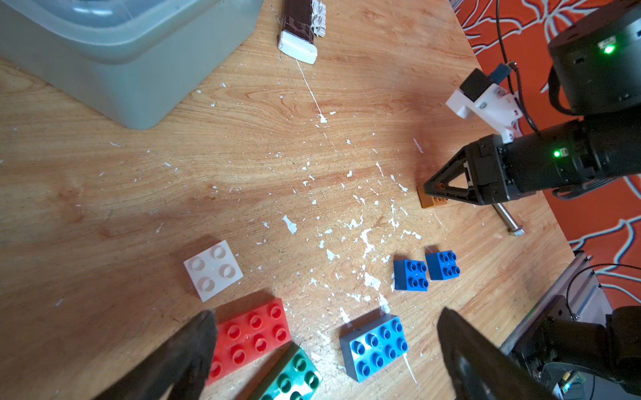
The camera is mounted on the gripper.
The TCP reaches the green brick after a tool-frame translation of 1.0 in left, 4.4 in down and 1.2 in forward.
